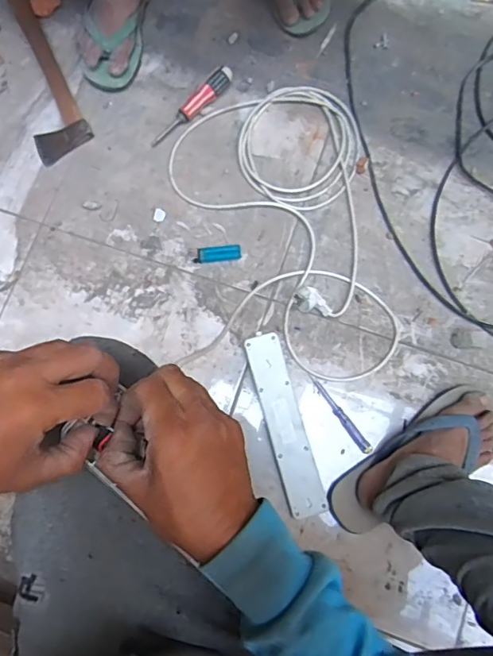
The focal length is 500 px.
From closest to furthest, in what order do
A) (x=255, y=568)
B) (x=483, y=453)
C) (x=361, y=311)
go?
(x=255, y=568)
(x=483, y=453)
(x=361, y=311)

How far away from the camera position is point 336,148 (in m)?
0.830

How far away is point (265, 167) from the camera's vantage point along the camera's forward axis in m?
0.824

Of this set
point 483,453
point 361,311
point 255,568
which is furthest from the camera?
point 361,311

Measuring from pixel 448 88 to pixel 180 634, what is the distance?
2.935ft

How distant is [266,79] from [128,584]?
0.802 metres

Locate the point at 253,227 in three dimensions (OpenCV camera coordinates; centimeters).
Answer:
(1.1, -16.4, 80.7)

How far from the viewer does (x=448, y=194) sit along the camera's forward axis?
0.811m

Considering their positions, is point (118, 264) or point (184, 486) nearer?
point (184, 486)

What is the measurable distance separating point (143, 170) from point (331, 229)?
0.329 meters

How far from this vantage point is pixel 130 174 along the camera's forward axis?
0.832 m

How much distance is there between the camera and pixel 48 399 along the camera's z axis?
0.926 feet

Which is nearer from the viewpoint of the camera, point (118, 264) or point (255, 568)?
point (255, 568)

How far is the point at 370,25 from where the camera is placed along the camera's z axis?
876mm

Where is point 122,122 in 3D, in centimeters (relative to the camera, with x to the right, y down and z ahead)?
(-21.4, -35.3, 85.1)

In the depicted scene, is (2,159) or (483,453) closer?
(483,453)

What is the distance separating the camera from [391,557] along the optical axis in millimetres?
696

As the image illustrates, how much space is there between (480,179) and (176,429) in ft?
2.403

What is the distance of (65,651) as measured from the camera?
411 millimetres

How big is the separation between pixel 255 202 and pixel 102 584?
601 mm

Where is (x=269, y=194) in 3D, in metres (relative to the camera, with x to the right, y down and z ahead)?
(0.037, -0.220, 0.814)

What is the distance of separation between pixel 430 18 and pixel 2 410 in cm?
97.3

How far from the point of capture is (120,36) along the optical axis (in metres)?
0.844
